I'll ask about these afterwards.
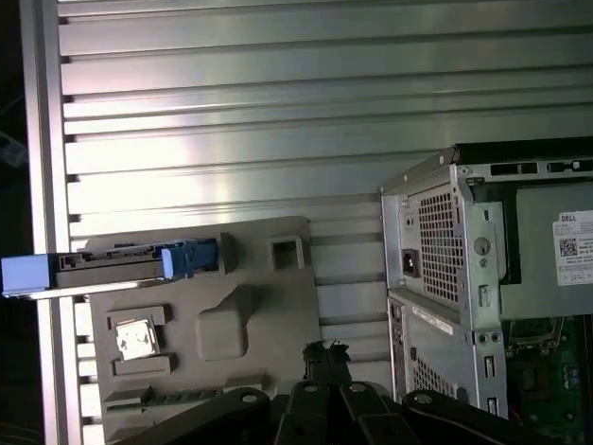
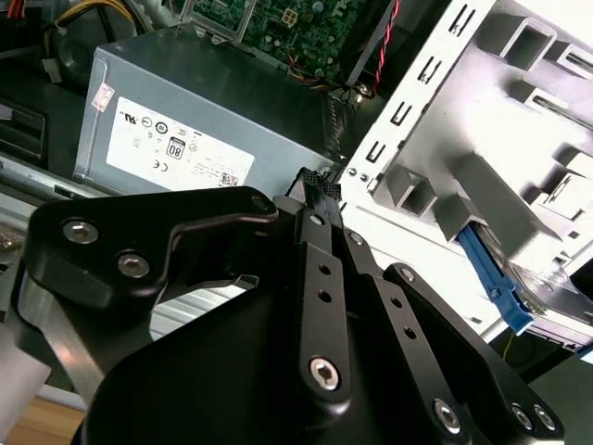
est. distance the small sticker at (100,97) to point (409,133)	26.9 centimetres
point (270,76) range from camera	28.2 centimetres
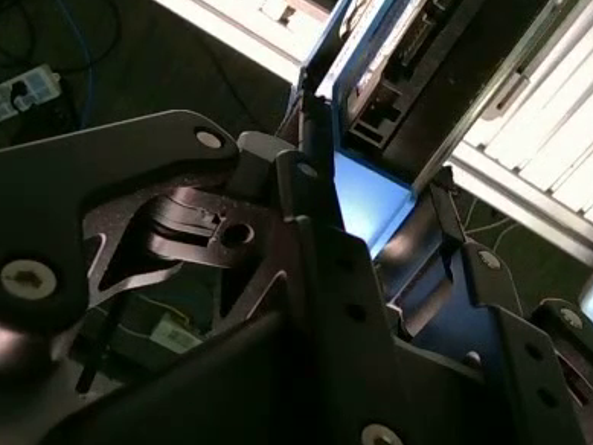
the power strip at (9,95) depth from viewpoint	134.2 centimetres
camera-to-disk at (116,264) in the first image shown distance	21.2 centimetres
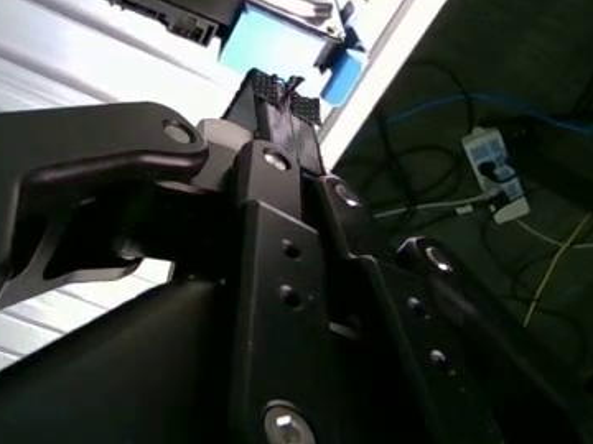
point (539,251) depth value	150.4 centimetres
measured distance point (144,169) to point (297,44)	9.9 centimetres
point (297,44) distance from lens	18.7 centimetres
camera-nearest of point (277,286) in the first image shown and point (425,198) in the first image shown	Point (425,198) in the first image shown
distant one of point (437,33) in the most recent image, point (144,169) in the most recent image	Point (437,33) in the most recent image
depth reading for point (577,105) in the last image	129.3 centimetres
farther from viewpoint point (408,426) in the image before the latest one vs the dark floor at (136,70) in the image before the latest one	The dark floor at (136,70) in the image before the latest one
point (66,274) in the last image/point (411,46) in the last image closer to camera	Point (66,274) in the last image
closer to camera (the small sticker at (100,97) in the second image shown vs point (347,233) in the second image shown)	Point (347,233) in the second image shown
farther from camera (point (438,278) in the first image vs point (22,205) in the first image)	Point (22,205) in the first image
